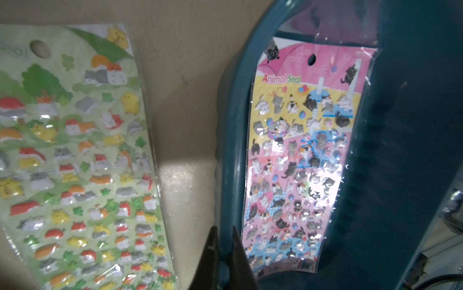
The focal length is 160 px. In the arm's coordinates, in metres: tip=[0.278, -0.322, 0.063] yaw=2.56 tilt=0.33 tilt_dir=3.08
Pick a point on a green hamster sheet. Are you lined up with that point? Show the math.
Green hamster sheet: at (82, 221)
Going straight down, the gripper lands at: (208, 187)
Error right in the image: about -0.094 m
Error up in the image: about -0.013 m
Image right, in the arm's axes = (cos(yaw), sin(yaw)) = (cos(2.56), sin(2.56)) = (-0.836, 0.549)
Image up, in the arm's axes = (-sin(yaw), cos(yaw)) = (-0.549, -0.836)
Move = error right * image right + error up * image up = -0.094 * (-0.836, 0.549) + (-0.013) * (-0.549, -0.836) = (0.086, -0.041) m
Goal = tip + move = (0.278, -0.322) + (0.086, -0.041) = (0.364, -0.363) m
Length of the move = sqrt(0.086^2 + (-0.041)^2) = 0.095 m
Lined up (within 0.02 m)? 0.095 >= 0.02, so no
